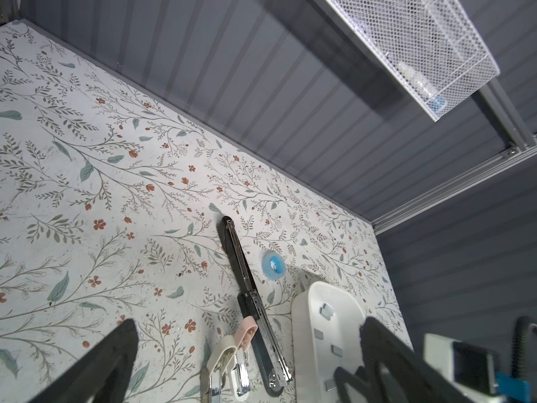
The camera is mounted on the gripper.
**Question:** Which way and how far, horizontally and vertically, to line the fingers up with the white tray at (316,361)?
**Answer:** right 11.0 centimetres; down 28.5 centimetres

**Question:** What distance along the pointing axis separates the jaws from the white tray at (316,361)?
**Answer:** approximately 15.2 centimetres

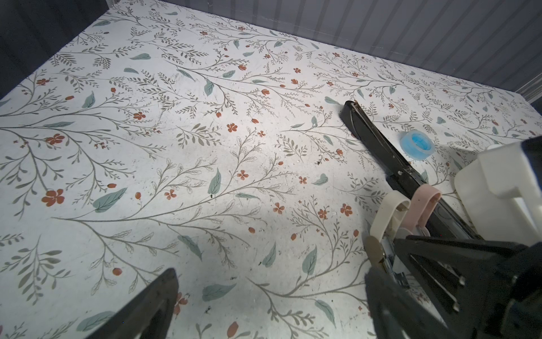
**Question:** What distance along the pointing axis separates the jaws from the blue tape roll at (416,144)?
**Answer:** approximately 26.8 centimetres

